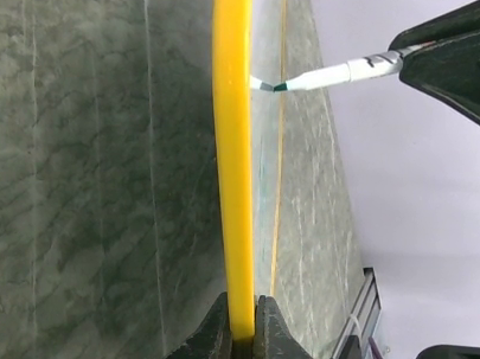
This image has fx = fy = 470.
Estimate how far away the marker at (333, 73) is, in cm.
21.1
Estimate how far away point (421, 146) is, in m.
0.652
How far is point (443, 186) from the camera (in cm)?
66.4
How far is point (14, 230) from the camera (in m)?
0.170
